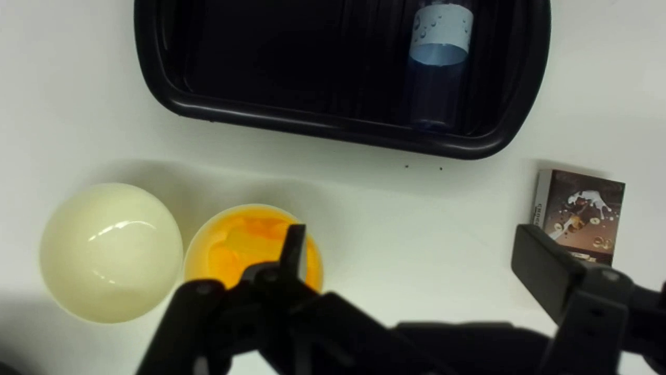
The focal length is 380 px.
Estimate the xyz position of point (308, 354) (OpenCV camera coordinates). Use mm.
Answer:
(-6, 42, 97)

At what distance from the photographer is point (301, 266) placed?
0.134m

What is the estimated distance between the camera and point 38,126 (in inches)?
10.35

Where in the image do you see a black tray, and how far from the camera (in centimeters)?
(311, 124), 23.0 centimeters

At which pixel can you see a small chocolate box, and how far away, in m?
(585, 214), 0.249 m

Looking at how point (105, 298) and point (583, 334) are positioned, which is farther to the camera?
point (105, 298)

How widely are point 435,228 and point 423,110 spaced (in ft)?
0.275

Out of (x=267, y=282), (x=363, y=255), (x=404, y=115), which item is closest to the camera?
(x=267, y=282)

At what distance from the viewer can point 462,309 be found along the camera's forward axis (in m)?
0.269

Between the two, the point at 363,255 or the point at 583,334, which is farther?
the point at 363,255

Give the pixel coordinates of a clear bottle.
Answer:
[441,35]

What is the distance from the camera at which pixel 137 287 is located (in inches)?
9.60

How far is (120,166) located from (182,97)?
0.253 feet

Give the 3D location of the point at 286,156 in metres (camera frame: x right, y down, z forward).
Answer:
(-0.032, -0.021, 0.265)

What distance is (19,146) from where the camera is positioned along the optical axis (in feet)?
0.860

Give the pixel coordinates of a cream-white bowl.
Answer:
[111, 254]

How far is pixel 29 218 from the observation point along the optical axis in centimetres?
26.2

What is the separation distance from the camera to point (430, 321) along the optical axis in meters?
0.268

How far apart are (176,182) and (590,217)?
276 millimetres

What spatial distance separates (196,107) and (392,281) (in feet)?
0.562

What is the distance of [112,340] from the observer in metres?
0.263
